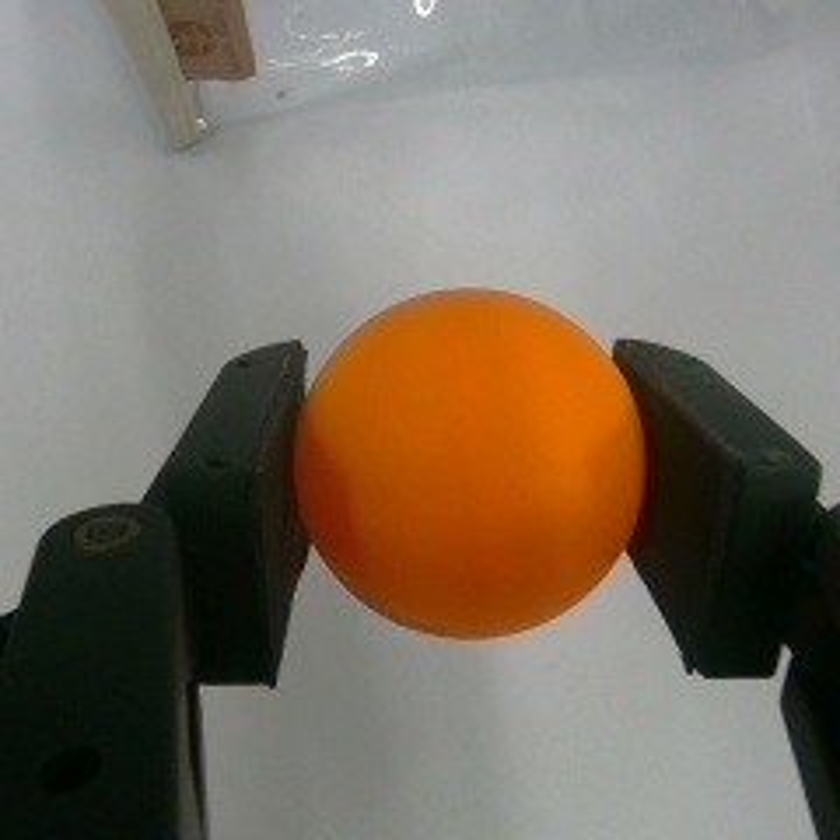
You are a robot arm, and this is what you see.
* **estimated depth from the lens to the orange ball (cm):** 8.4
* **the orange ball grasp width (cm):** 4.2
